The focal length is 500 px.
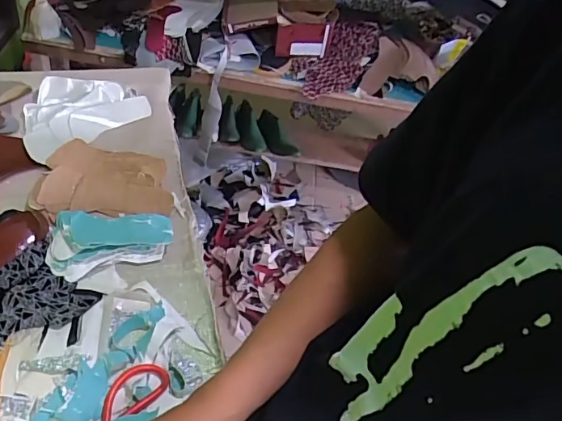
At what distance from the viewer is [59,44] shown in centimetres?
119.5

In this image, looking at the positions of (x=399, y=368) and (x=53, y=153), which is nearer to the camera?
(x=399, y=368)

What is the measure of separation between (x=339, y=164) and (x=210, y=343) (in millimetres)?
1192

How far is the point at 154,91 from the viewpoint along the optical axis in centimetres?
97.5

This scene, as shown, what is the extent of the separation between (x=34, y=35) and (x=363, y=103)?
0.885m

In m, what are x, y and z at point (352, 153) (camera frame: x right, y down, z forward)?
(0.245, -0.209, 1.844)

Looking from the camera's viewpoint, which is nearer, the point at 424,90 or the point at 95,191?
the point at 95,191

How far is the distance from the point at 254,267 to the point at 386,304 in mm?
1393

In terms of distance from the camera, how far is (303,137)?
1.777 meters

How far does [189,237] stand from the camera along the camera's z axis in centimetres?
80.8

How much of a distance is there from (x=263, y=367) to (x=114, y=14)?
1.104 m

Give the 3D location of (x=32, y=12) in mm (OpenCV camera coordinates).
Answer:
(-615, -494, 1123)

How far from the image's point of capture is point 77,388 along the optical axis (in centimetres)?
60.8

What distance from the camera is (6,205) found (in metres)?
0.774

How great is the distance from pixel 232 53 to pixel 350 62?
12.47 inches

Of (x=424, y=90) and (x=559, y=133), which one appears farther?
(x=424, y=90)

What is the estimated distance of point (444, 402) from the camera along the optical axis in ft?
0.903

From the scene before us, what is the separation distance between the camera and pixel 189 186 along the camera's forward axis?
183.3 centimetres

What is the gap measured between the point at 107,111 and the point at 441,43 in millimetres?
1013

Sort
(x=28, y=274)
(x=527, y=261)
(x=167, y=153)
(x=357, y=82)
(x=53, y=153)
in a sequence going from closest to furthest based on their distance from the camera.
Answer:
1. (x=527, y=261)
2. (x=28, y=274)
3. (x=53, y=153)
4. (x=167, y=153)
5. (x=357, y=82)

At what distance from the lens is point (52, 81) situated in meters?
0.873

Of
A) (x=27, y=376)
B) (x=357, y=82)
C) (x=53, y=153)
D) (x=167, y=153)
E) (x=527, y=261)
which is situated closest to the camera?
(x=527, y=261)

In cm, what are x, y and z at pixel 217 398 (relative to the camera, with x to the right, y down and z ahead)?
(-5.2, 14.7, 39.5)
